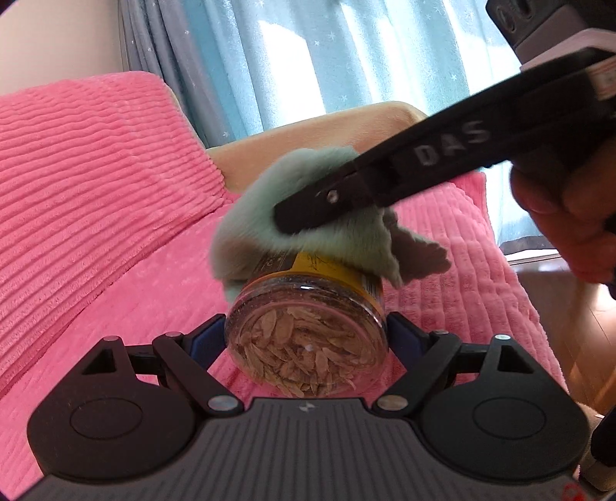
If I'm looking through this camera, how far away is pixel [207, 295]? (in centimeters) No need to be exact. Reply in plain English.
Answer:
Depth: 31 cm.
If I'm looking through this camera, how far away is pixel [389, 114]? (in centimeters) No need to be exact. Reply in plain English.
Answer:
Depth: 59 cm.
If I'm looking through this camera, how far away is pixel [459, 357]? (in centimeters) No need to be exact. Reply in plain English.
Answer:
Depth: 9 cm.
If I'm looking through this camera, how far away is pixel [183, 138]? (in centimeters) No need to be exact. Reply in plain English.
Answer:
Depth: 64 cm.
